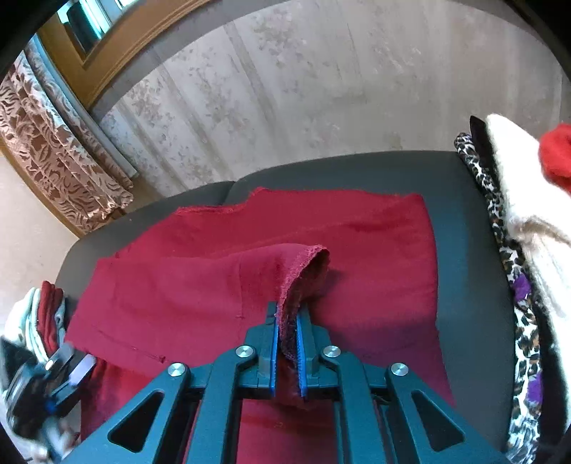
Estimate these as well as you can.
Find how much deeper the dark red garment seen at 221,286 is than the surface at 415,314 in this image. 52 mm
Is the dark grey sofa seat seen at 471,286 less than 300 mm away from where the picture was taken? yes
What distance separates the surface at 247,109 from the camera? 376 mm
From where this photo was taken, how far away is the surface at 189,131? 433 mm
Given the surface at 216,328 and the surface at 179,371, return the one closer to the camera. the surface at 179,371
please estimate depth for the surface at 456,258 144 mm
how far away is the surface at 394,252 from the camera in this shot 141 mm
